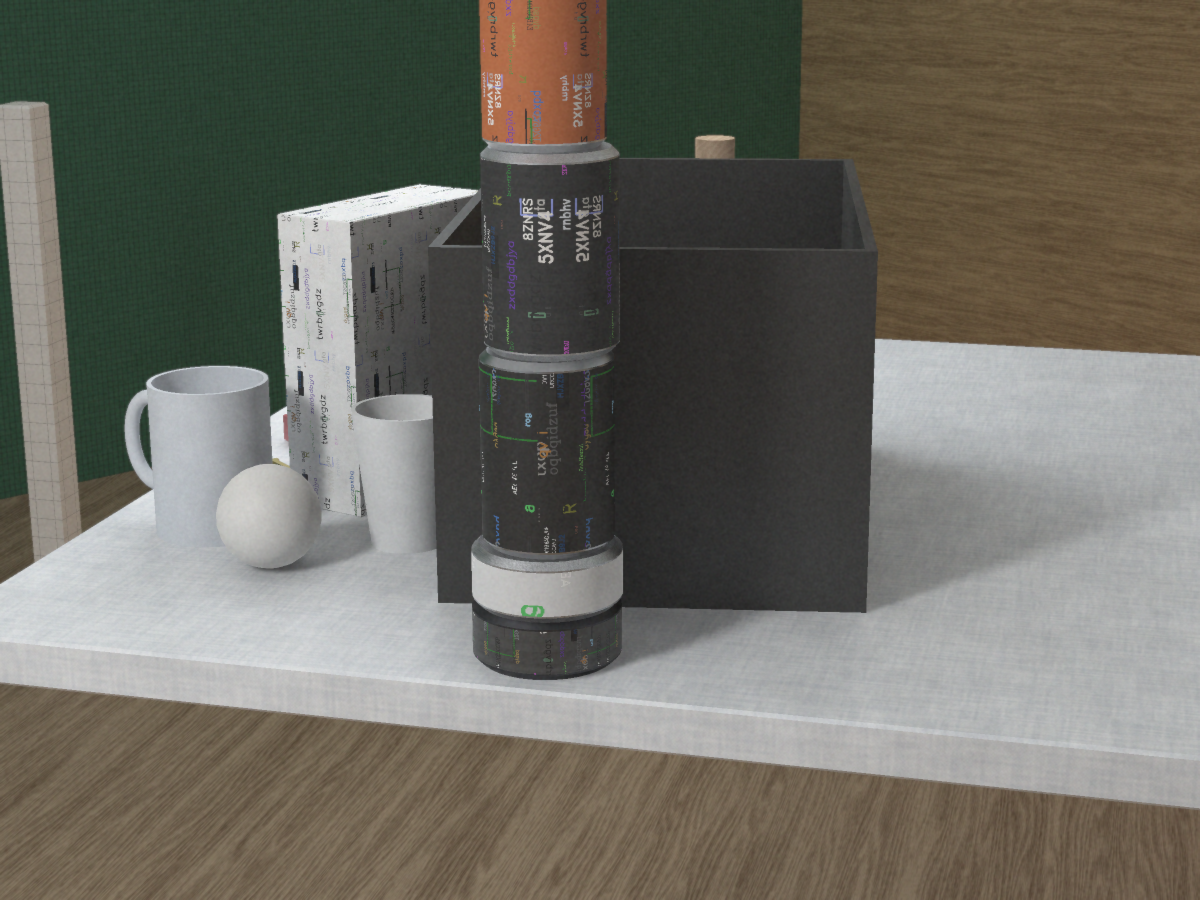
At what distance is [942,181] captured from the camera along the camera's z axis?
5165 millimetres

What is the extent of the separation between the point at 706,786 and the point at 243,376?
1574mm

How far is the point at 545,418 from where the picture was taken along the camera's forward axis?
109.3 cm

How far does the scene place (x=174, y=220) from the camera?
4.275 metres

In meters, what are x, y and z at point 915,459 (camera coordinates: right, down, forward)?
(0.238, 0.007, 1.553)

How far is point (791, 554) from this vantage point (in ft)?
4.038

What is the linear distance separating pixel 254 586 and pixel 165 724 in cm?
184.5

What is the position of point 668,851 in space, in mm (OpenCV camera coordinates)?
(88, 518, 2653)

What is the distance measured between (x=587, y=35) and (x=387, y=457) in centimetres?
36.9

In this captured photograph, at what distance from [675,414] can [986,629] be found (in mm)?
222

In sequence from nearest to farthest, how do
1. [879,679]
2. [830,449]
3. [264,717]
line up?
[879,679]
[830,449]
[264,717]

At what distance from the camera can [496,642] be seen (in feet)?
3.732

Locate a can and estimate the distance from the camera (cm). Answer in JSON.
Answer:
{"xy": [547, 583], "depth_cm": 111.4}

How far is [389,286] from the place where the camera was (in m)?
1.410

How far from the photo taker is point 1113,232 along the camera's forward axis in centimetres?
481.6

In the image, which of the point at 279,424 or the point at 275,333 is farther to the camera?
the point at 275,333

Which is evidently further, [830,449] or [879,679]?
[830,449]

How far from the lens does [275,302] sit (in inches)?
176.54
